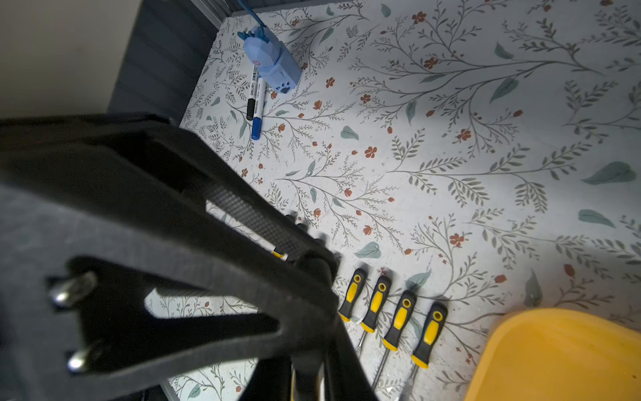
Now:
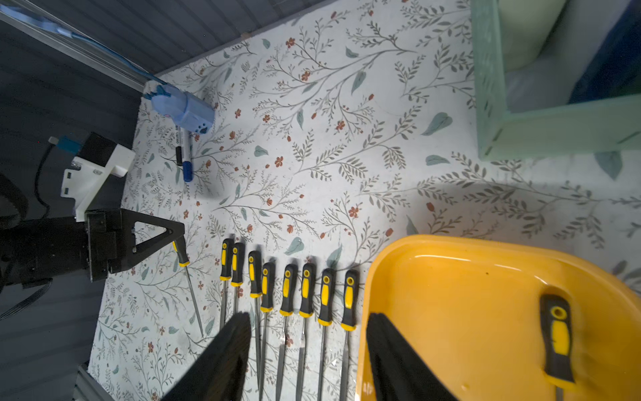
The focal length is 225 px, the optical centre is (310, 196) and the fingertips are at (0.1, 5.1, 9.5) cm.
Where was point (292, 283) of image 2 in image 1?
[359, 290]
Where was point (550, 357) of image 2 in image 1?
out of view
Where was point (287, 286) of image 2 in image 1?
[354, 291]
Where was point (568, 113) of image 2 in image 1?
out of view
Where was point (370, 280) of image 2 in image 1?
[492, 349]
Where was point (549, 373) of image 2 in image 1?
out of view
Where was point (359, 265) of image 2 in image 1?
[448, 301]
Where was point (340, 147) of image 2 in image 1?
[458, 160]
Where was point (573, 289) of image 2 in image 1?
out of view
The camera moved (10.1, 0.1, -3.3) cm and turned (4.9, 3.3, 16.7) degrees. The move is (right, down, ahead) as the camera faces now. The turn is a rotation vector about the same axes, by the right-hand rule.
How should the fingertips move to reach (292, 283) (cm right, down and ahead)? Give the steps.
In image 1: (359, 290)
Lens distortion: small
Corrected for the turn = (359, 290) rotated by (-4.9, -3.3, -16.7) degrees = (376, 295)
Disparity in x = 376 - 292 = 84 px
Pixels from centre = 376 - 310 = 66 px
Depth = (focal length · move right - pixels from centre · move ahead) / disparity = (225 · 10.1 - 66 · (-3.3)) / 84 = (2272.5 - (-217.8)) / 84 = 2490.3 / 84 = 29.6 cm
Right of the camera ≈ -2.4 cm
Down from the camera ≈ 10.7 cm
Offset = (right, down, depth) - fingertips = (-2.4, 10.7, 29.6) - (0.1, 5.1, 9.5) = (-2.5, 5.6, 20.1) cm
Would closing now pinch that exact spot? no
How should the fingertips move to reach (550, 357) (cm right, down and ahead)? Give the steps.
In image 1: out of view, so can't triangulate
Estimated depth ≈ 17.8 cm
Right of the camera ≈ 19.0 cm
Down from the camera ≈ 11.9 cm
Offset = (right, down, depth) - fingertips = (19.0, 11.9, 17.8) - (0.1, 5.1, 9.5) = (18.9, 6.8, 8.3) cm
Would closing now pinch that exact spot? no
